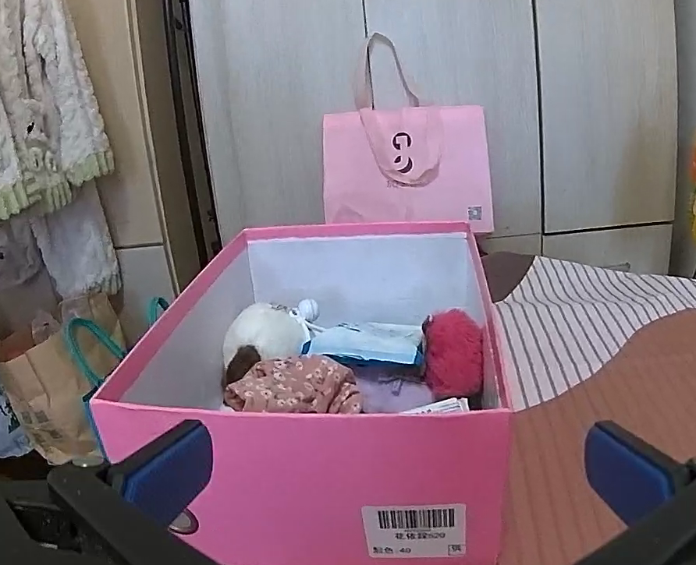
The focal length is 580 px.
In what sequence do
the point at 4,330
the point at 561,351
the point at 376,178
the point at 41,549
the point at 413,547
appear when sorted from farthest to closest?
1. the point at 4,330
2. the point at 376,178
3. the point at 561,351
4. the point at 413,547
5. the point at 41,549

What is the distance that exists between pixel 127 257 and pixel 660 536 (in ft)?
4.75

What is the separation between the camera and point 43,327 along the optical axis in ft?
3.94

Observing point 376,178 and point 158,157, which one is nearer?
point 376,178

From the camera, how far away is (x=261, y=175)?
1.20 metres

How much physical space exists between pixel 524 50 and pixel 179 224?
90.2 centimetres

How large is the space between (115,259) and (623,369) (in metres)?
1.23

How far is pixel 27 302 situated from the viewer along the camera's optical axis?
4.637 ft

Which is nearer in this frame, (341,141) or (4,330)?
(341,141)

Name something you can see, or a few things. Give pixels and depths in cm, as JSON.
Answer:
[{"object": "floral cloth", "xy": [292, 393], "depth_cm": 32.1}, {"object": "pink box", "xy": [309, 472], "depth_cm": 26.2}, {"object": "white plush", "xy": [261, 332], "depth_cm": 42.9}, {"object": "red fuzzy toy", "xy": [455, 347], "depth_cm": 37.4}]

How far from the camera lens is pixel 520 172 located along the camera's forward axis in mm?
1204

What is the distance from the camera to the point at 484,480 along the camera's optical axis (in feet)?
0.83

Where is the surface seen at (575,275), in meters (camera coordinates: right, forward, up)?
(0.276, 0.675, 0.009)

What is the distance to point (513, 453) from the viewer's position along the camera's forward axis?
1.222 feet

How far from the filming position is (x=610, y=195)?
122.2 cm

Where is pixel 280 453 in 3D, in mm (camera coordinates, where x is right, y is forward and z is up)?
(-32, 260, -78)

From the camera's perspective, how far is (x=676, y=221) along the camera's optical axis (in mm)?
1246

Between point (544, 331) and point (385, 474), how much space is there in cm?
32.2
